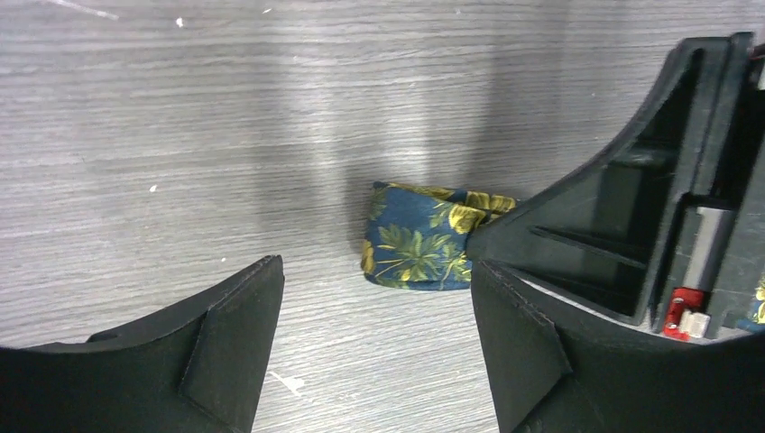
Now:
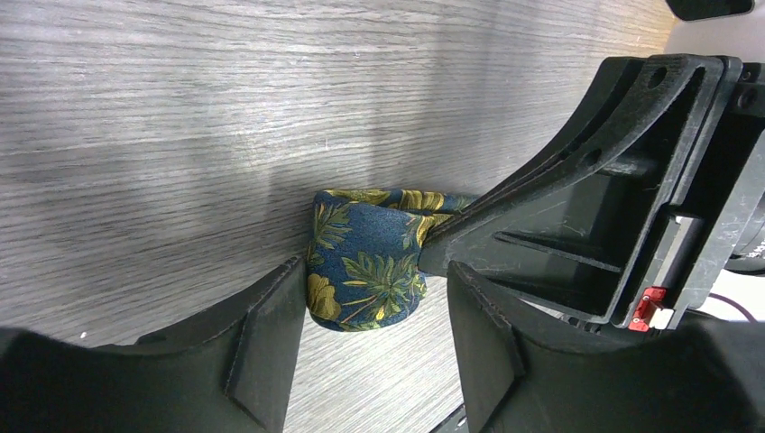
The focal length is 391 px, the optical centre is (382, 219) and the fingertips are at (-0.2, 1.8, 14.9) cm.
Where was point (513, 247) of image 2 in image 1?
[546, 241]
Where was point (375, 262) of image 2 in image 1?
[403, 233]
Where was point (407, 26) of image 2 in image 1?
[460, 57]
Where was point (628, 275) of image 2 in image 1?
[655, 273]
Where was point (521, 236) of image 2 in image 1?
[554, 231]
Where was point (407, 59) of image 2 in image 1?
[462, 83]
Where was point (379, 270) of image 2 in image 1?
[406, 240]
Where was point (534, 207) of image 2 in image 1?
[562, 201]
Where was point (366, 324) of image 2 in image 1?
[395, 282]
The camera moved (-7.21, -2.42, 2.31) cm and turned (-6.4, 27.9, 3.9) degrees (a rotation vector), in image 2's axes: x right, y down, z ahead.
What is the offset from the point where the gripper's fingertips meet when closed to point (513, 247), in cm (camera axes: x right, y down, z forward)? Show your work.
In image 1: (546, 241)
Lens distortion: small
Without the rotation = (546, 241) rotated by (6.4, -27.9, -3.9) degrees = (346, 192)
Shift in x = 346 - 513 = -167 px
Pixels from centre = 346 - 382 = -36 px
Depth = (focal length * move right - pixels from centre * move ahead) / shift = (391 * (-7.21) - (-36) * 2.31) / (-167) = (-2819.11 - (-83.16)) / (-167) = -2735.95 / (-167) = 16.4 cm
Right of the camera = (x - centre x) * depth / focal length = (513 - 382) * 16.4 / 391 = 5.5 cm
Down from the camera = (y - centre y) * depth / focal length = (247 - 219) * 16.4 / 391 = 1.2 cm
From the fingertips = (right, down, depth) - fingertips = (5.5, 1.2, 16.4) - (-0.2, 1.8, 14.9) = (5.7, -0.6, 1.5) cm
Would closing now pinch that exact spot? no
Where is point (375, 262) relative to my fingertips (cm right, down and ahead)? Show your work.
In image 1: (403, 233)
Lens distortion: small
Without the rotation = (403, 233) rotated by (6.4, -27.9, -3.9) degrees = (200, 193)
Shift in x = 200 - 375 = -175 px
Pixels from centre = 200 - 382 = -182 px
Depth = (focal length * move right - pixels from centre * move ahead) / shift = (391 * (-7.21) - (-182) * 2.31) / (-175) = (-2819.11 - (-420.42)) / (-175) = -2398.69 / (-175) = 13.7 cm
Right of the camera = (x - centre x) * depth / focal length = (375 - 382) * 13.7 / 391 = -0.2 cm
Down from the camera = (y - centre y) * depth / focal length = (262 - 219) * 13.7 / 391 = 1.5 cm
From the fingertips = (right, down, depth) - fingertips = (-0.2, 1.5, 13.7) - (-0.2, 1.8, 14.9) = (0.0, -0.3, -1.2) cm
Would closing now pinch that exact spot? maybe
